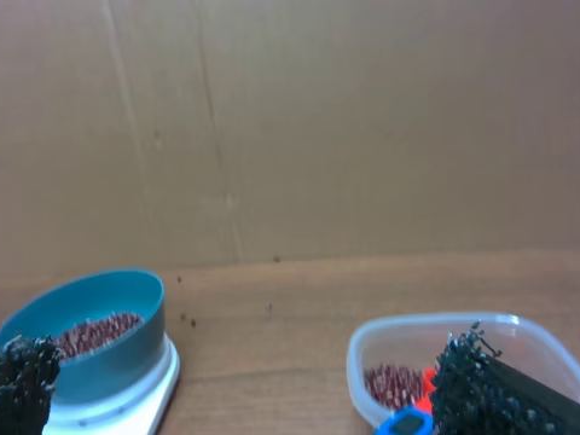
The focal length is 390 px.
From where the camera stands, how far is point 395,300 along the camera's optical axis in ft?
1.713

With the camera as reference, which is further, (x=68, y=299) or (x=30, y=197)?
(x=30, y=197)

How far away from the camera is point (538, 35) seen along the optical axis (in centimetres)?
52.6

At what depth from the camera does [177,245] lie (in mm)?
676

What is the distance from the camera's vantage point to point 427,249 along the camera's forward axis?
636mm

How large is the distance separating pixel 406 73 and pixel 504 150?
0.576ft

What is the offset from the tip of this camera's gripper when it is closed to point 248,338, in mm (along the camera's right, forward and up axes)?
(-42, 384, -114)

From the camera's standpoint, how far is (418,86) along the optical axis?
55.8cm

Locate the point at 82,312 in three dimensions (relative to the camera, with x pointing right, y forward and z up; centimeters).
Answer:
(-24.8, 44.5, -11.4)

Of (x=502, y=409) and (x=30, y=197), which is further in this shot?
(x=30, y=197)

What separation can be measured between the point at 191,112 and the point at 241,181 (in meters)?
0.132

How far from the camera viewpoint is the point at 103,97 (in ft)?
1.963

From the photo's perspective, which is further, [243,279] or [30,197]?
[30,197]

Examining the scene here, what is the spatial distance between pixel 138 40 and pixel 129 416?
50.6 centimetres

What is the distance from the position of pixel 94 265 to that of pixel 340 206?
464 mm

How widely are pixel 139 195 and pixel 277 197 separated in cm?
23.7

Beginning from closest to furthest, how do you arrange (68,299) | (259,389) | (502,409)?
1. (502,409)
2. (259,389)
3. (68,299)

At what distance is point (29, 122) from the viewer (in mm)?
622

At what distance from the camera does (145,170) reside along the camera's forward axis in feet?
2.081

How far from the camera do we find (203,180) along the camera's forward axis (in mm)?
631

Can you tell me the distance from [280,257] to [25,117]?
49.5 cm

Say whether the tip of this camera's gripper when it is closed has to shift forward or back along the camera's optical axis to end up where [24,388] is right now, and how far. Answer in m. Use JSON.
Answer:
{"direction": "back", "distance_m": 0.019}

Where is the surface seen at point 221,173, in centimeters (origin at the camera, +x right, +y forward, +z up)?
(-11.1, 62.4, 7.1)

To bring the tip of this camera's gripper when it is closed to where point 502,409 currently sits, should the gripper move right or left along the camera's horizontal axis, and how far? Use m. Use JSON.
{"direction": "right", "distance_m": 0.049}

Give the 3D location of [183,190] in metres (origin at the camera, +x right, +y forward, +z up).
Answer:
(-0.179, 0.639, 0.045)

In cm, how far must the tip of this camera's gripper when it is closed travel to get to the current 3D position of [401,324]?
29.4

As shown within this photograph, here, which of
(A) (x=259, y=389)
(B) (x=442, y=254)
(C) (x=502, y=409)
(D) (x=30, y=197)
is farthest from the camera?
(D) (x=30, y=197)
